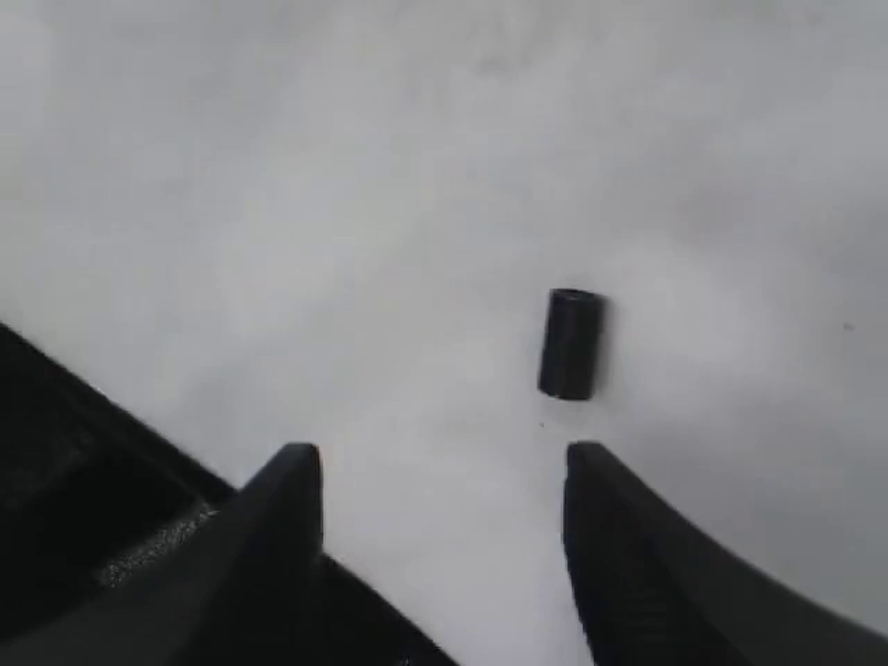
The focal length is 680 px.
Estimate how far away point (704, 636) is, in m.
0.065
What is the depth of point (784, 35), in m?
0.207
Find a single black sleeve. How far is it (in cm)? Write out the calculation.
Position in the image: (569, 343)
Opposite edges: (565, 400), (580, 290)
Size in pixels = sqrt((580 - 565)^2 + (400 - 290)^2) = 111 px
Physical size ≈ 3.7 cm
Distance from the camera = focal length * physical size / size in pixels = 680 * 3.7 / 111 = 22.7 cm
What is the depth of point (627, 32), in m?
0.217
